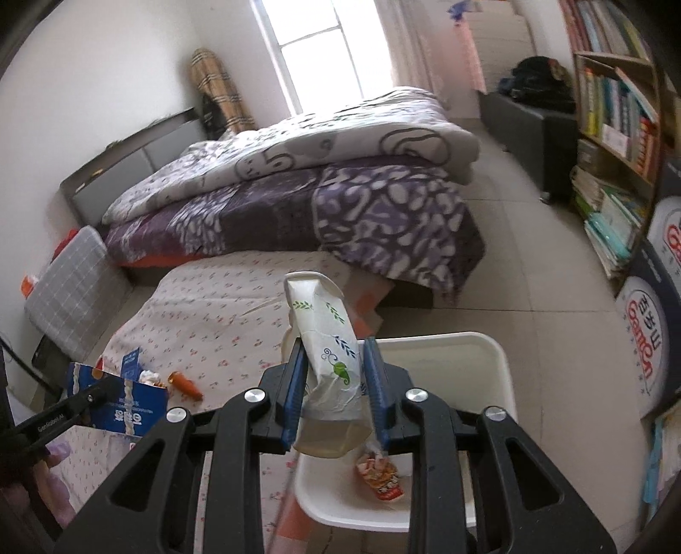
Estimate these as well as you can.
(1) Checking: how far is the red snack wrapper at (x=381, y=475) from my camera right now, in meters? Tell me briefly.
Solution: Approximately 0.339 m.
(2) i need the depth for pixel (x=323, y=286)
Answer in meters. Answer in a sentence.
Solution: The camera is 0.140 m from pixel (x=323, y=286).
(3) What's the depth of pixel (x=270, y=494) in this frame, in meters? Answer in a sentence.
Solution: The camera is 0.203 m from pixel (x=270, y=494).
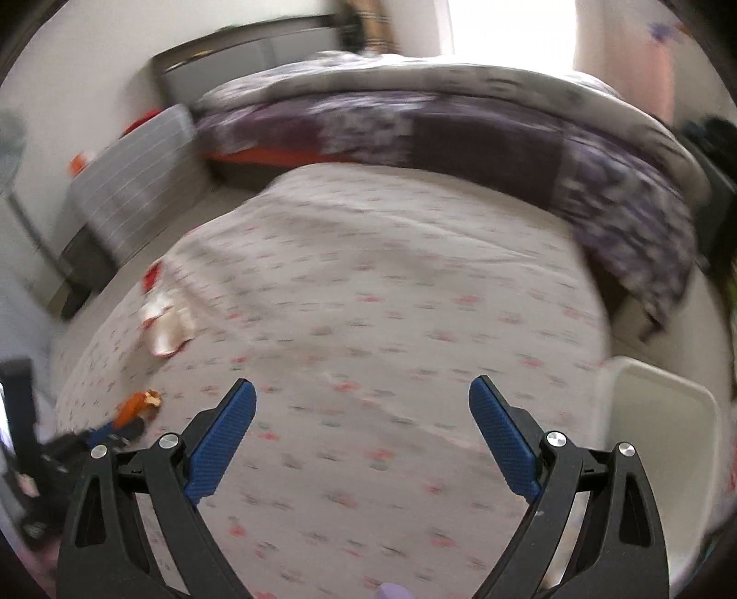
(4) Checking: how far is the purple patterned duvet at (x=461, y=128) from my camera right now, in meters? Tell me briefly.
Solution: Approximately 0.365 m.
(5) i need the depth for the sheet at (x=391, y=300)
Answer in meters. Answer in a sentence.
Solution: The camera is 0.264 m from the sheet at (x=391, y=300).
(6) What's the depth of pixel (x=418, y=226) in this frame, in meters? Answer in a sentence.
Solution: The camera is 0.314 m from pixel (x=418, y=226).
